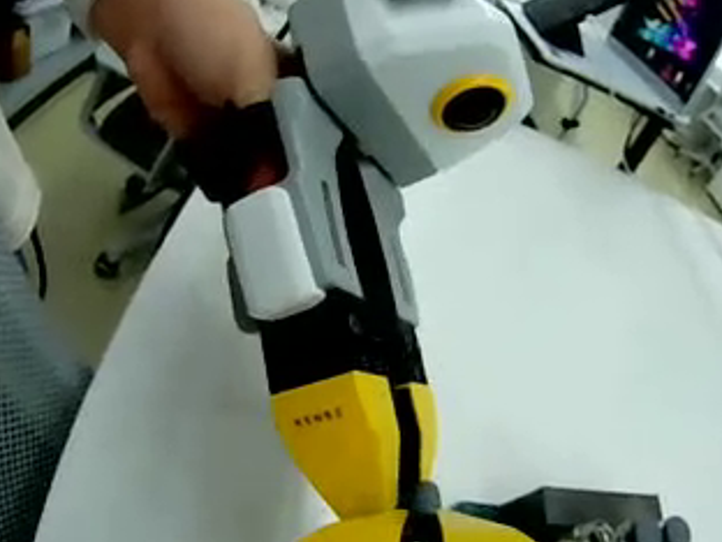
Depth check: which is nearer the camera, pixel (281, 91) or pixel (38, 12)?
Answer:
pixel (281, 91)
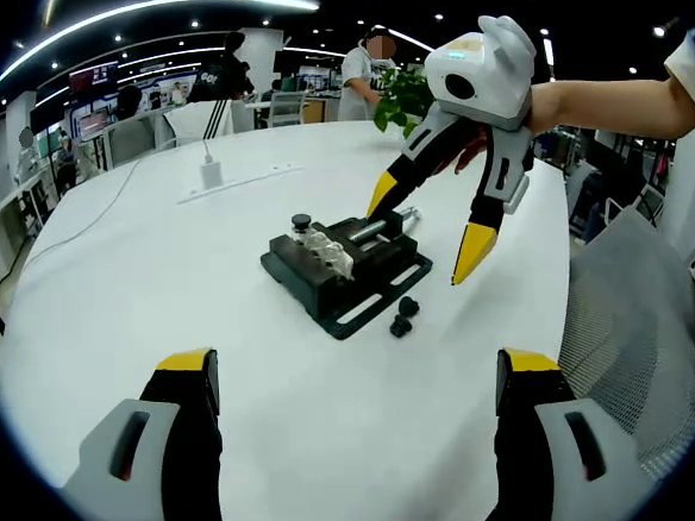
Depth check: which is nearer the camera, pixel (182, 324) or pixel (556, 231)?
Answer:
pixel (182, 324)
